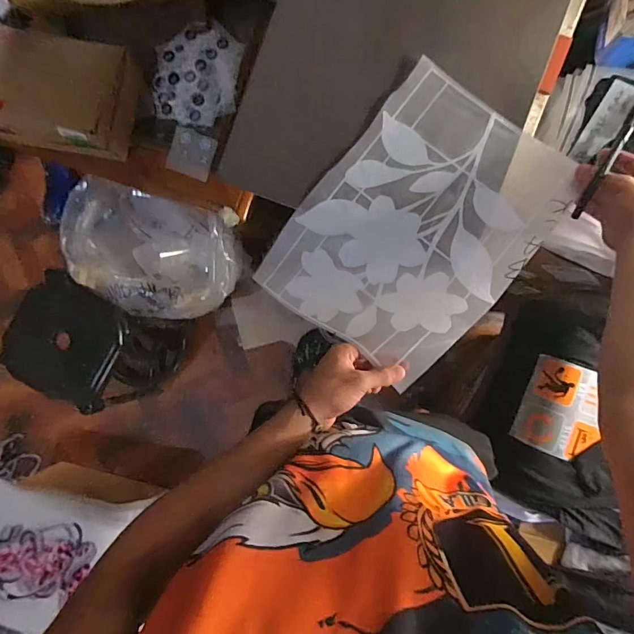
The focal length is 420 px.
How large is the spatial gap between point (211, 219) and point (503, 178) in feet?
2.379

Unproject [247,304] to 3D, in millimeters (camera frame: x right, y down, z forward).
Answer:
(-241, -42, 1453)

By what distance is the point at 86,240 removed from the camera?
1.099 metres

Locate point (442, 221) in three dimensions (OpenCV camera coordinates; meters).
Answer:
(0.172, -0.132, 0.579)

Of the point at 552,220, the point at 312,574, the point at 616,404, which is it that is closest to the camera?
the point at 312,574

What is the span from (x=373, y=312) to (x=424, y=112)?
286mm

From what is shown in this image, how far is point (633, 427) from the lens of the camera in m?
0.330

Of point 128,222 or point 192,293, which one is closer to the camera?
point 192,293

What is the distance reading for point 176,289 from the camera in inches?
42.13

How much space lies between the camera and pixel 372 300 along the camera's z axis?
585mm

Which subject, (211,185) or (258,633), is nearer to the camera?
(258,633)

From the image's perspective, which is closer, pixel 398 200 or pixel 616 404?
pixel 616 404

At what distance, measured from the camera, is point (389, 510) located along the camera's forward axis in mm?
354

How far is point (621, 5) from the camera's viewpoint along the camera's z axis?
2.173 feet

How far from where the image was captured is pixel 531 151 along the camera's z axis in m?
0.566

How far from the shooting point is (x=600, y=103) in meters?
0.696

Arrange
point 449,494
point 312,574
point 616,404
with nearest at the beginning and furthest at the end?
point 312,574, point 616,404, point 449,494

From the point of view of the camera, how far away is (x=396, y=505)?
0.363m

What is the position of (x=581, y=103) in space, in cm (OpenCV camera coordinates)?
(45.0, -36.3, 71.8)

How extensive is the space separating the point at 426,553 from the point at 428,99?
1.801 ft

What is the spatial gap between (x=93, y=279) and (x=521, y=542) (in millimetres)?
1095

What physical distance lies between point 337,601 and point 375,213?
1.522 ft

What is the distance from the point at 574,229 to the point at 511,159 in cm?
32.8
